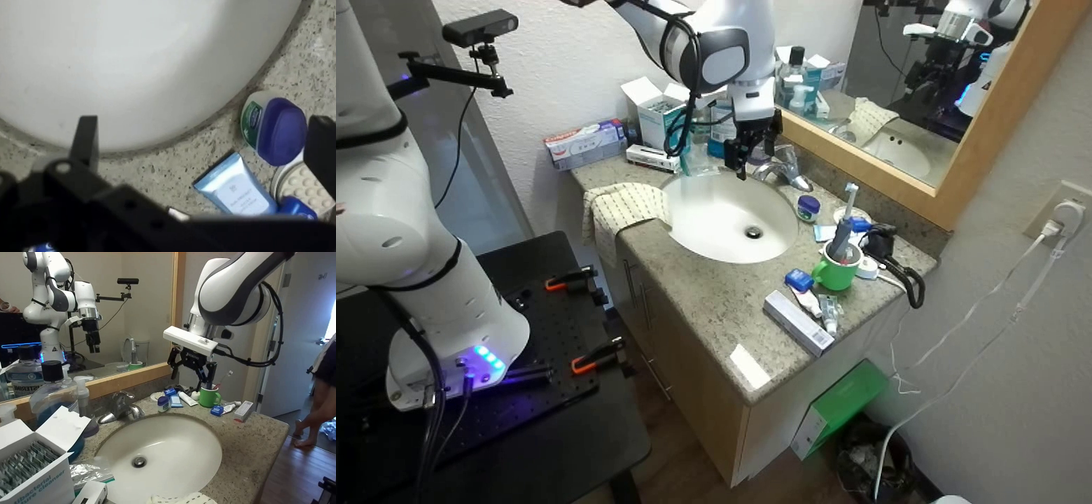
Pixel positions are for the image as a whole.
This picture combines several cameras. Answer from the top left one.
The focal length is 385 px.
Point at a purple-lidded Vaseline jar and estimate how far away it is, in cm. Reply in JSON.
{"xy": [273, 131], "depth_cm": 30.9}
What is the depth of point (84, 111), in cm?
33.8
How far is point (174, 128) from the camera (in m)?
0.367
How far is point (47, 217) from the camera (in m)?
0.115
